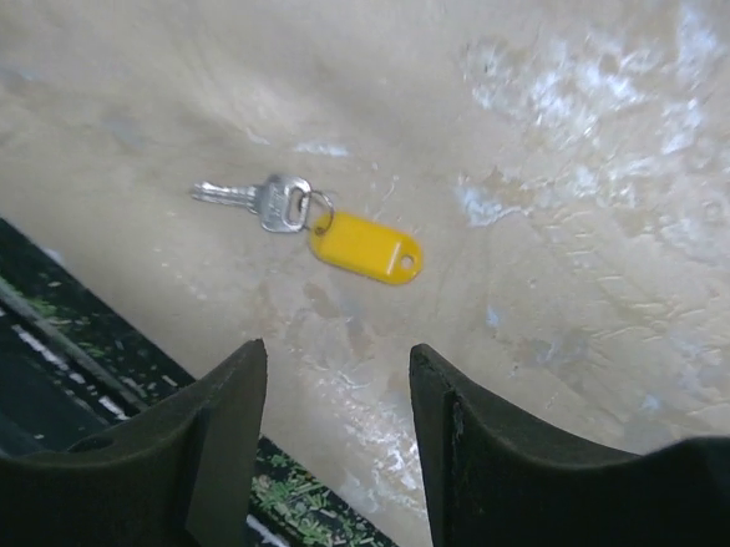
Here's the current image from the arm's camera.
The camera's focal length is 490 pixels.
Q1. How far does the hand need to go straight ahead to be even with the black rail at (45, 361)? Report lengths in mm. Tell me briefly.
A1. Looks like 46 millimeters.

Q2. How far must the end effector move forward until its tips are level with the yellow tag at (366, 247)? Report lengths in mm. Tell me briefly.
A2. Roughly 69 millimeters ahead of the tips.

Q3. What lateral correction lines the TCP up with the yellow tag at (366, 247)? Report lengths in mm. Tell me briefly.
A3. 13 millimeters to the right.

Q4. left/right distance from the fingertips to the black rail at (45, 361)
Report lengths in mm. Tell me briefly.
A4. 143 millimeters to the left, approximately.

